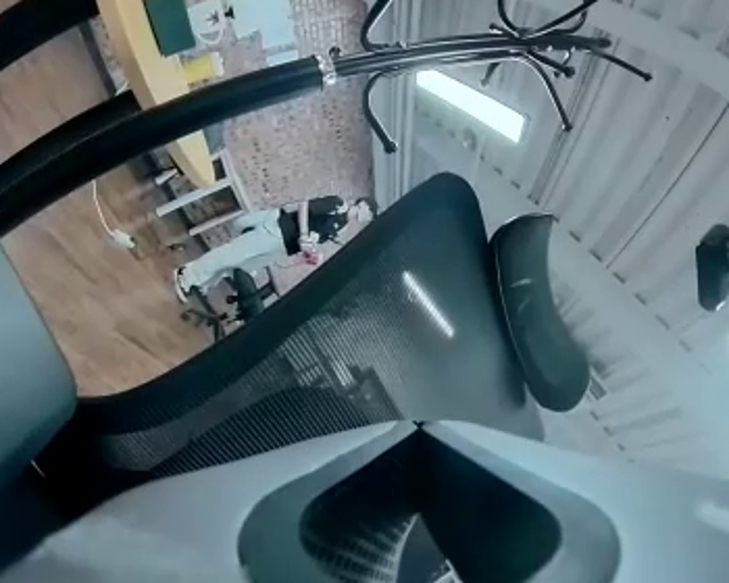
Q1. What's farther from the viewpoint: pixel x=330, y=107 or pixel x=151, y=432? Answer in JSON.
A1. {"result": "pixel x=330, y=107"}

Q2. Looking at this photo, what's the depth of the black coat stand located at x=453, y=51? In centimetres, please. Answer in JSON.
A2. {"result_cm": 38.1}

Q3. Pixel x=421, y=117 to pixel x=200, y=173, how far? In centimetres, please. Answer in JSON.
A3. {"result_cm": 299.5}

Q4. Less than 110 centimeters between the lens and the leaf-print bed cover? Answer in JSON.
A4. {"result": null}

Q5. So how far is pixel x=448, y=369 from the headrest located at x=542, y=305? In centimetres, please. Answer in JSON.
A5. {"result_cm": 21.5}

